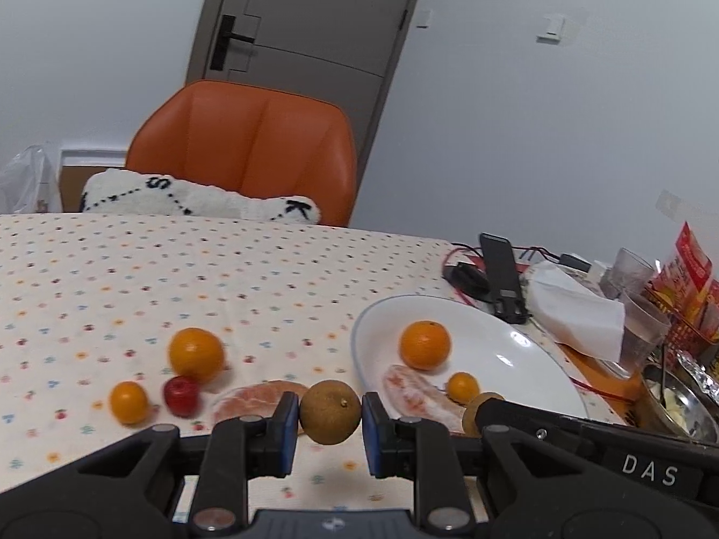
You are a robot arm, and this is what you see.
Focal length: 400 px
- If the photo were rotated 90 degrees counterclockwise, would the small orange fruit at pixel <424, 344> appear above or below the red fruit at pixel <179, 390>?
- Above
- Suppose one were moved onto the camera's line of sight to the other, both keeping their distances. Which of the brown fruit at pixel <331, 404> or the small orange fruit at pixel <424, 344> would do the blocking?
- The brown fruit
- An arm moving in from the image's left side grabs the first object it reaches horizontally. Which is it, the red fruit at pixel <179, 390> or the brown fruit at pixel <331, 404>?
- The red fruit
- If a sonar at the camera pinged, whose echo would come back last, the small orange fruit at pixel <424, 344> or the brown fruit at pixel <331, 404>?
- The small orange fruit
